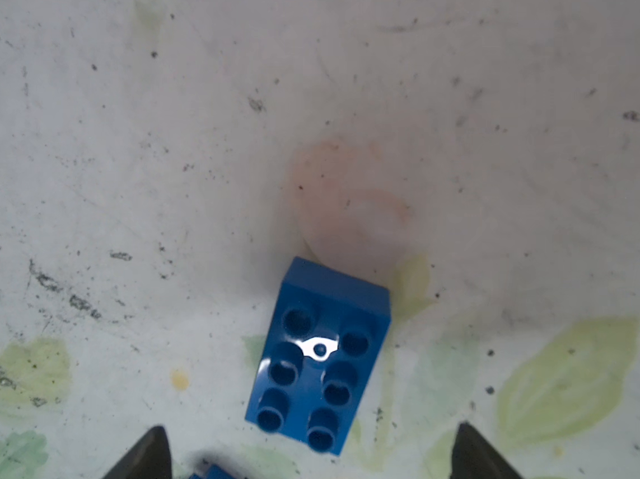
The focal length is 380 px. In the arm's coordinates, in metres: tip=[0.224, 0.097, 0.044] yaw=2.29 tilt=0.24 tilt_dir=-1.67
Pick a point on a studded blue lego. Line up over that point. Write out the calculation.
Studded blue lego: at (318, 356)
Spot straight below the gripper: (322, 398)
Offset right in the picture ≈ -0.002 m
Offset up in the picture ≈ 0.013 m
Picture right, in the arm's axes = (cos(yaw), sin(yaw)) = (cos(2.29), sin(2.29)) = (-0.659, 0.752)
Picture up, in the arm's axes = (-sin(yaw), cos(yaw)) = (-0.752, -0.659)
Move = offset right × picture right + offset up × picture up = -0.002 × (-0.659, 0.752) + 0.013 × (-0.752, -0.659) = (-0.008, -0.010) m
New position = tip + move = (0.224, 0.097) + (-0.008, -0.010) = (0.216, 0.087) m
Distance to move = √((-0.008)² + (-0.010)²) = 0.013 m
Lined up before the move (within 0.02 m)? 0.013 < 0.02, so yes
